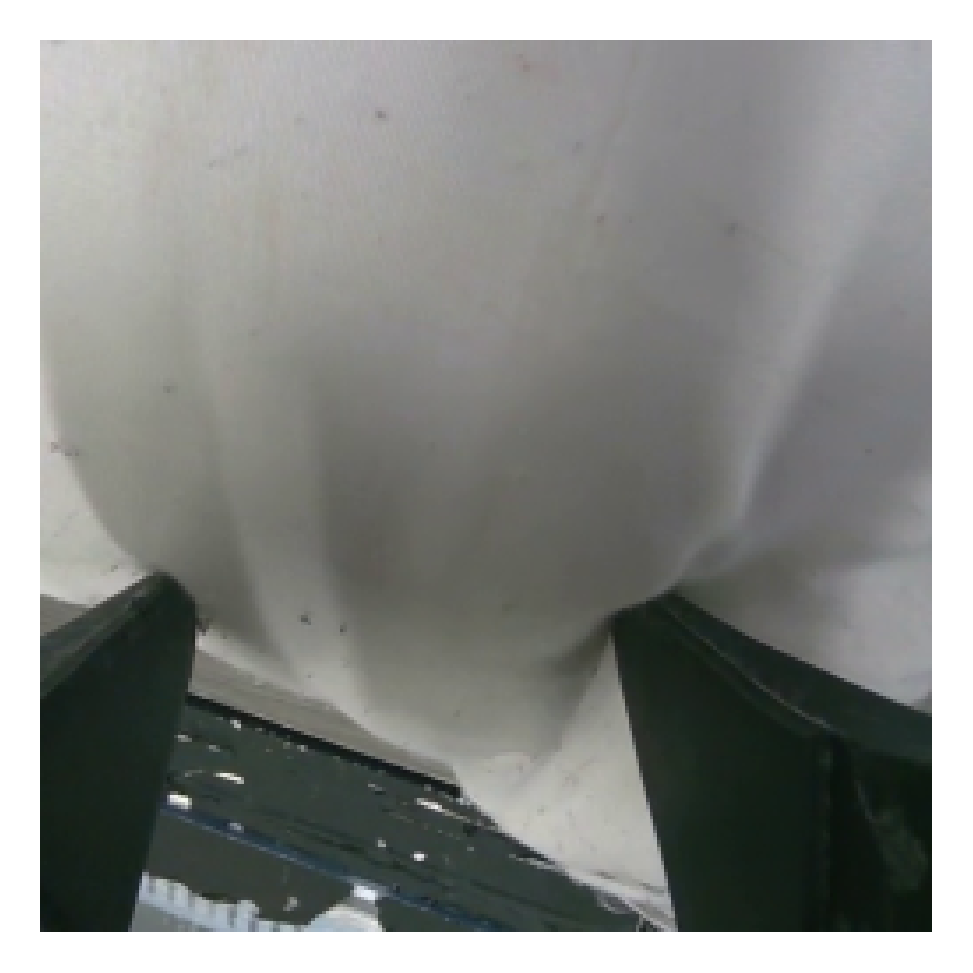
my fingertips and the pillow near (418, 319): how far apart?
2.1 in.
